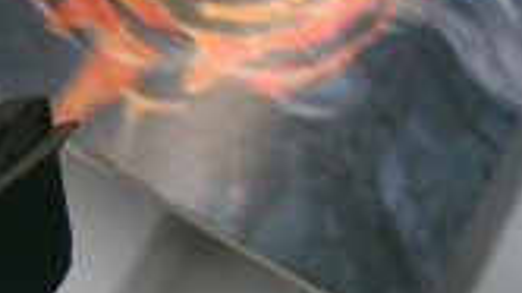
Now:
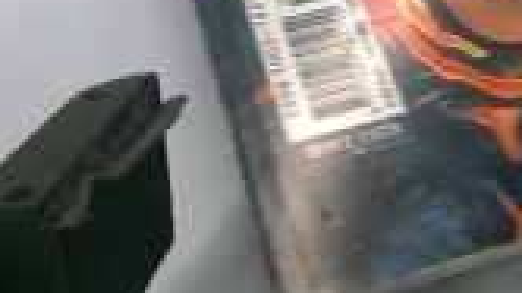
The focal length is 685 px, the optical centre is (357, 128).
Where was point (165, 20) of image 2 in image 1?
out of view
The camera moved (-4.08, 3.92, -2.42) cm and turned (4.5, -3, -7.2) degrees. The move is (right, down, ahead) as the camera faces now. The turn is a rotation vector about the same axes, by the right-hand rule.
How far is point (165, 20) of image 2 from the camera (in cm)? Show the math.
Same point in image 1: out of view, so can't triangulate
Estimated depth ~ 14.7 cm
